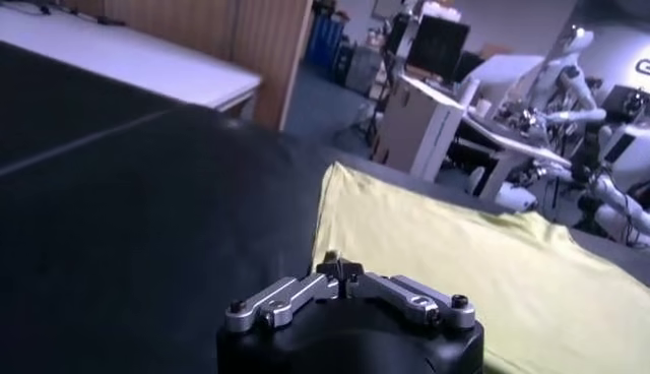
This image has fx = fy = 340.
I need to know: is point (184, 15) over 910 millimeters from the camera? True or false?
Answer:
true
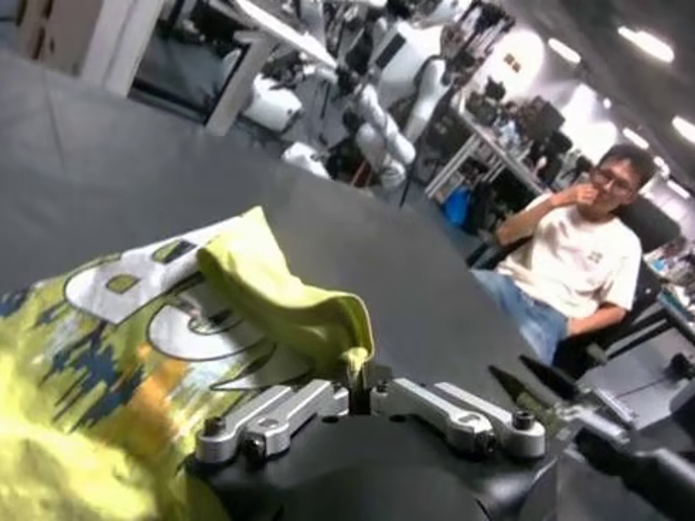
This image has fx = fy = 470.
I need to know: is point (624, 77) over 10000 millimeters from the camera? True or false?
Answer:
false
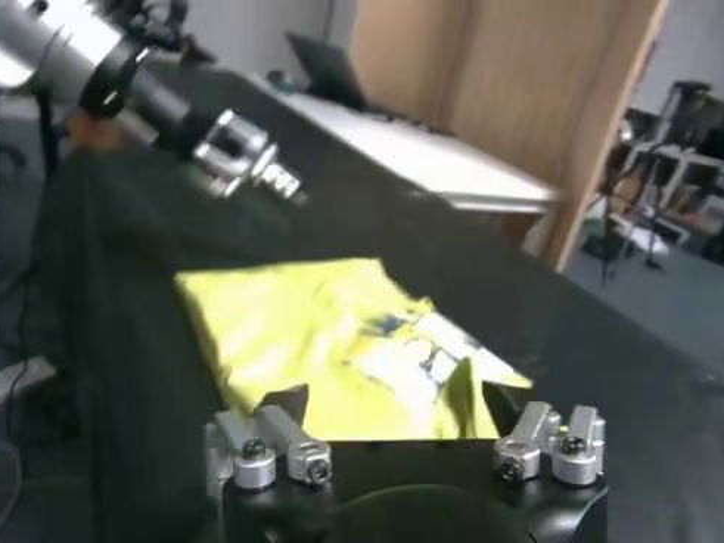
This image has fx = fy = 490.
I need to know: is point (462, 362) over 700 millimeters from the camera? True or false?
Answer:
false
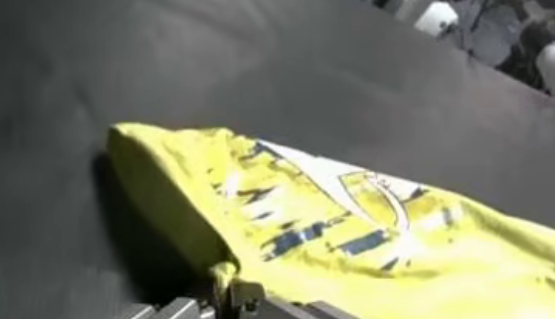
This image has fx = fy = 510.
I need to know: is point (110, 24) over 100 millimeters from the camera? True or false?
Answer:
true
